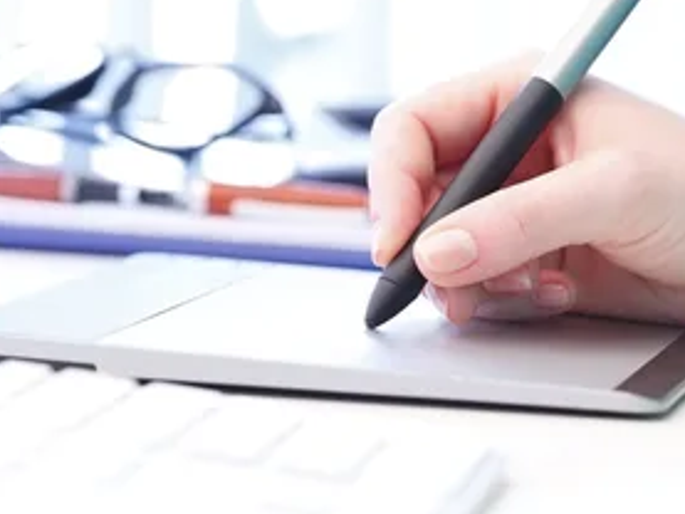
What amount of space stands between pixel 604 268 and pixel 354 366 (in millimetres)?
181

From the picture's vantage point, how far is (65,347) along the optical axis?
631mm

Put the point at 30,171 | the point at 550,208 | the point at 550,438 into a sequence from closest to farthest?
the point at 550,438, the point at 550,208, the point at 30,171

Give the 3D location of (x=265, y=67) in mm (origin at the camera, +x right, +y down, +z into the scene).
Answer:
(-68, -168, 1763)

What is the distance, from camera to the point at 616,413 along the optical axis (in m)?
0.60

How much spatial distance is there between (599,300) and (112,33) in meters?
1.08

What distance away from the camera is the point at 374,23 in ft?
5.68

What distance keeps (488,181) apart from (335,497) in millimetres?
306

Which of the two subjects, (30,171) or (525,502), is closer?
(525,502)

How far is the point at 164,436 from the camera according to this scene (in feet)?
1.55

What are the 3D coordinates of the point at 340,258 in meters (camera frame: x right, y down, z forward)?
(0.00, 0.00, 0.86)

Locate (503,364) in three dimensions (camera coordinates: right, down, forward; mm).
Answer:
(51, 34, 633)

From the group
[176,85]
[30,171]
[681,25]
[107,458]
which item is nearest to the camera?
[107,458]

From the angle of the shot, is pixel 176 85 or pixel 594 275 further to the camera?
pixel 176 85

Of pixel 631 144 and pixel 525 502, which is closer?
pixel 525 502

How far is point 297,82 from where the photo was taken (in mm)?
1755

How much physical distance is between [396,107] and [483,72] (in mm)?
39

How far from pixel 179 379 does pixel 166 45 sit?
1186mm

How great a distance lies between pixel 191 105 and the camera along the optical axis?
119cm

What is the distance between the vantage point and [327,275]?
31.4 inches

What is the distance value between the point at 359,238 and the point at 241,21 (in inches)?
35.9

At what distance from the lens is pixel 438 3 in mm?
1721

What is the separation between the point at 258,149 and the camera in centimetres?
106
